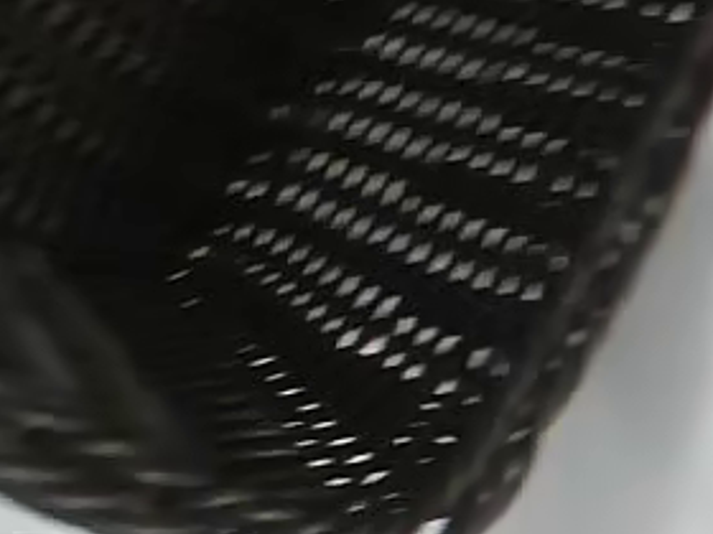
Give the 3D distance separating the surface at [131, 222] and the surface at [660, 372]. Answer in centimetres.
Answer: 14.8
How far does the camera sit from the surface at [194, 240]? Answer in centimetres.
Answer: 29.4
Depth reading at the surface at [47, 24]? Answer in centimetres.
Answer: 27.3
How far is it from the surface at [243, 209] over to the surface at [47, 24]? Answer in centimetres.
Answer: 5.6
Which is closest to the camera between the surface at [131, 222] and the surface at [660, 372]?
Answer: surface at [131, 222]
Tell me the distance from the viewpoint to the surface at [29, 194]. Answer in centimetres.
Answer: 27.8
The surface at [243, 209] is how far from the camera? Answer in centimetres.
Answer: 29.5
